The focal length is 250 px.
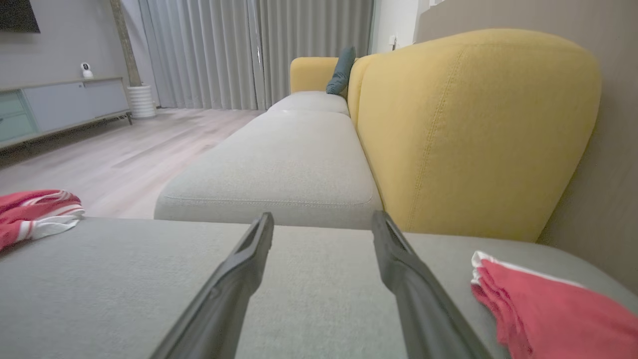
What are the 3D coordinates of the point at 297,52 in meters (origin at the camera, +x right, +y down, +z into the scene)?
(-0.291, -1.995, 3.304)

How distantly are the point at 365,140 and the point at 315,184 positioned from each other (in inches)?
20.51

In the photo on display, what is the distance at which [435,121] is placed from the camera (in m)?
0.424

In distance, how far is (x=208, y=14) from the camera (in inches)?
122.19

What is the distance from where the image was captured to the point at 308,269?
0.311 meters

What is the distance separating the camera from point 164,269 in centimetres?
30.5

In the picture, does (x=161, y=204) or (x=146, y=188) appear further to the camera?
(x=146, y=188)

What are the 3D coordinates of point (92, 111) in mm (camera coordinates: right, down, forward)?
(-2127, -830, 2225)

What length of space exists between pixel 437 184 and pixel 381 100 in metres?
0.430

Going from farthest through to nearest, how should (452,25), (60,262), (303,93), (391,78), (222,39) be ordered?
(222,39), (303,93), (452,25), (391,78), (60,262)

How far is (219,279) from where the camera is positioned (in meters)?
0.073

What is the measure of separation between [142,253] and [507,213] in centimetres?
63.0

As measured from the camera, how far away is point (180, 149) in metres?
1.956

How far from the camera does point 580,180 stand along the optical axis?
0.443 m

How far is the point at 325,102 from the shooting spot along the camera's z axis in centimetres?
178.6

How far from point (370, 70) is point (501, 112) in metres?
0.921

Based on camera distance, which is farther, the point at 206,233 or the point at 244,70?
the point at 244,70

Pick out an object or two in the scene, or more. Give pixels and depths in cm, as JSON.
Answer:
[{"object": "teal pillow", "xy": [341, 70], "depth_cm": 216.9}]
